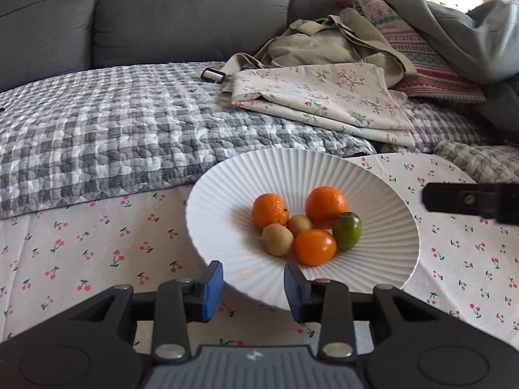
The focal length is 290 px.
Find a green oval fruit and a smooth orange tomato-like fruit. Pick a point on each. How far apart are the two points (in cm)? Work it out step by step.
Green oval fruit: at (347, 230), depth ≈ 24.1 cm
Smooth orange tomato-like fruit: at (314, 246), depth ≈ 23.6 cm
Offset in the image plane ≈ 3.3 cm
Depth offset = 24.1 − 23.6 = 0.5 cm
Straight-line distance = √(offset in the image plane² + depth offset²) = √(3.3² + 0.5²) = 3.3 cm
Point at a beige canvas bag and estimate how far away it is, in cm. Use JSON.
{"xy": [314, 43], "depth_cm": 59.7}
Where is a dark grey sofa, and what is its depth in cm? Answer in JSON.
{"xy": [180, 9], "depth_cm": 62.8}
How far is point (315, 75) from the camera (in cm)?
52.1
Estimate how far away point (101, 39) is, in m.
0.621
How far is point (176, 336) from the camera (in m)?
0.067
